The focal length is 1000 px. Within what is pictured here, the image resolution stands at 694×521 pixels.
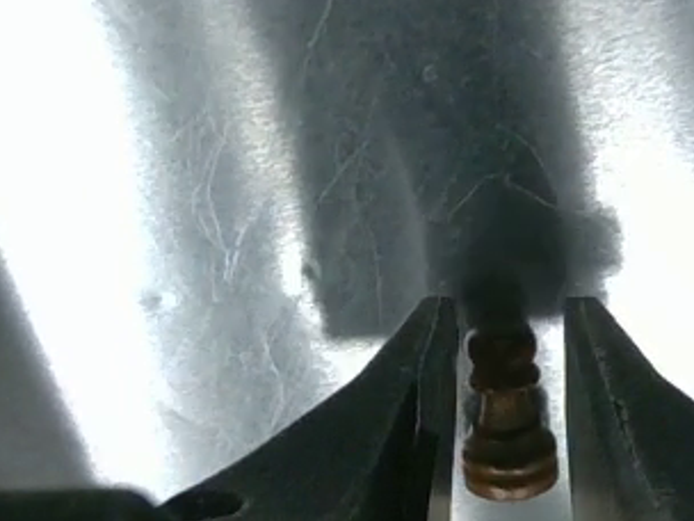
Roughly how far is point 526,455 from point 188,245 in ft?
0.205

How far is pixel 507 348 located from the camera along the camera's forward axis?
0.158 meters

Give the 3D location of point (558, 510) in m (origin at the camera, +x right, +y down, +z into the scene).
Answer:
(0.039, 0.045, 0.178)

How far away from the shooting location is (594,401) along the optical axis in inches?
4.03

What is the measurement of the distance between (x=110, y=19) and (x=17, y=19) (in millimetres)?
13

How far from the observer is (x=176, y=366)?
170 mm

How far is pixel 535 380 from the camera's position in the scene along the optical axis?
15.6 cm

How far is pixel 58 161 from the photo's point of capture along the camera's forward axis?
0.512ft

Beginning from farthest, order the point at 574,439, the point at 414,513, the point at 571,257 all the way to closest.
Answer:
1. the point at 571,257
2. the point at 574,439
3. the point at 414,513

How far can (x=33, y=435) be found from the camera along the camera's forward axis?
6.92 inches

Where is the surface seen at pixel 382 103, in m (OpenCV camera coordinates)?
(0.006, -0.024, 0.149)

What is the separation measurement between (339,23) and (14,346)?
7.4 centimetres

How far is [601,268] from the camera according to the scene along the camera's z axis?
0.518 feet

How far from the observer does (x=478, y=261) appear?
0.159 meters

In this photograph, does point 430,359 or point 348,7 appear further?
point 348,7

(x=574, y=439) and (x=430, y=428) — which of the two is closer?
(x=430, y=428)

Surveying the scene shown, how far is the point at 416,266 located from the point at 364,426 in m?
0.068

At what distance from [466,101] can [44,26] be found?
0.200 ft

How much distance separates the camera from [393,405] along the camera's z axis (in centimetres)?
10.0

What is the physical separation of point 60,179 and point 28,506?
0.415 ft

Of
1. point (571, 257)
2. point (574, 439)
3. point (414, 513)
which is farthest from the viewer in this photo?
point (571, 257)

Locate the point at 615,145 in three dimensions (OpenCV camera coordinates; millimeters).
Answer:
(42, -18, 149)

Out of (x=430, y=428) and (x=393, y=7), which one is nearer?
(x=430, y=428)
